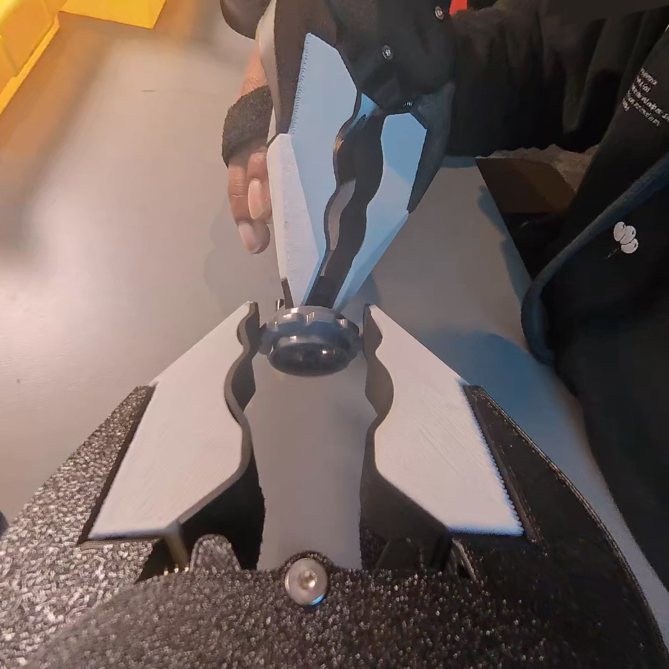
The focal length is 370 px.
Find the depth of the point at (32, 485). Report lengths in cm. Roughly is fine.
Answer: 14 centimeters
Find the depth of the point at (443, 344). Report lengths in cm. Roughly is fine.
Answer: 23 centimeters
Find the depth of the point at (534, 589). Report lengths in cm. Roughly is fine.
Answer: 6 centimeters
